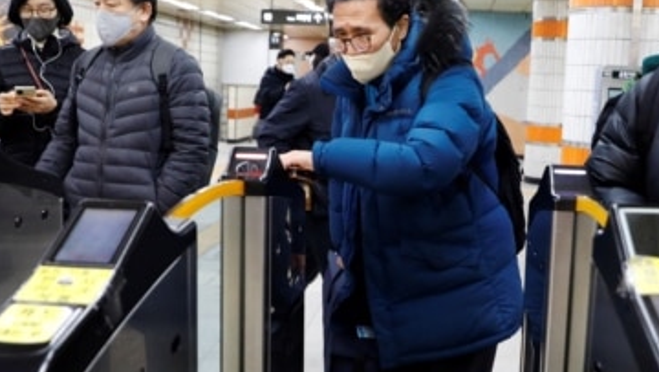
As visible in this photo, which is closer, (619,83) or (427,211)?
(427,211)

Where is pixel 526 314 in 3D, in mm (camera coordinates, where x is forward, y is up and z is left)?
(2950, -395, -607)

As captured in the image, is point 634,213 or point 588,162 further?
point 588,162

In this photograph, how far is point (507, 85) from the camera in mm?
17497

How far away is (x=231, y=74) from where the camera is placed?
29745 mm

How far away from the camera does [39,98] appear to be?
10.9 ft

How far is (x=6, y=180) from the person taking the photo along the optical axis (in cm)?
258

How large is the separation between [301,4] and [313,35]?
3.31 m

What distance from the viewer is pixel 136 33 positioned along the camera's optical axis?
2936mm

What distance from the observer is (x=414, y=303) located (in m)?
2.15

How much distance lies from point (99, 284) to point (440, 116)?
883mm

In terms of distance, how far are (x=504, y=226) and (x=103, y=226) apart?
1029 mm

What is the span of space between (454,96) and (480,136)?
0.14 m

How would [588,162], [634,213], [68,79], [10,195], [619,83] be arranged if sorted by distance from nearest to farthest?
[634,213] < [588,162] < [10,195] < [68,79] < [619,83]

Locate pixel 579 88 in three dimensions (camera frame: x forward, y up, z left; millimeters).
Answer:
(8912, 903, -2315)

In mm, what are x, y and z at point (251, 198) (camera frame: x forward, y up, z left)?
(2054, -27, 161)

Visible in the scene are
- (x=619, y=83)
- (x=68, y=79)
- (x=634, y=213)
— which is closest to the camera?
(x=634, y=213)

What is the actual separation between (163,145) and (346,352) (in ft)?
3.33

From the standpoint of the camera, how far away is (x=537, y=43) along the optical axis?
1403cm

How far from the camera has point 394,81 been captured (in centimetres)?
213

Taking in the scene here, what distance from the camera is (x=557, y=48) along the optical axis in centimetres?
1382

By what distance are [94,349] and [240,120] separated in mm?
21340

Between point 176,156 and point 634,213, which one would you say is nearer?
point 634,213
